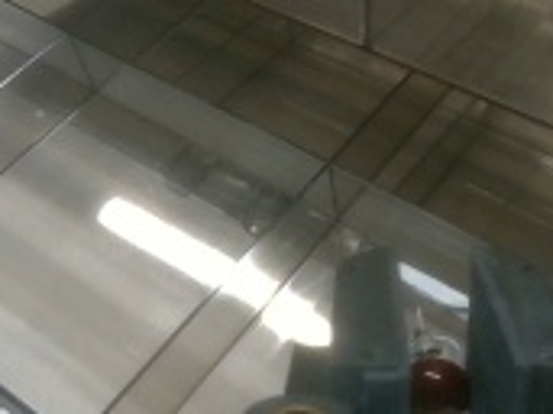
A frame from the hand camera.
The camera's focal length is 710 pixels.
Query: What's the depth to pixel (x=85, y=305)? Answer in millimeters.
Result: About 187 mm from the camera.
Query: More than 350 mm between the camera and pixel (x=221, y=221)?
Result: No
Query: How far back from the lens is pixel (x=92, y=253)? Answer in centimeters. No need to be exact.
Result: Close to 20 cm.
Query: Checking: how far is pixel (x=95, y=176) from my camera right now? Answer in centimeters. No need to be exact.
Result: It's roughly 22 cm from the lens.
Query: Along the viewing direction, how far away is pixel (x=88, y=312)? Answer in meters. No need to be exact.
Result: 0.19 m from the camera.
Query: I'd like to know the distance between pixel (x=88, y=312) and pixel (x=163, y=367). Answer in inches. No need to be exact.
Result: My estimate is 1 in.
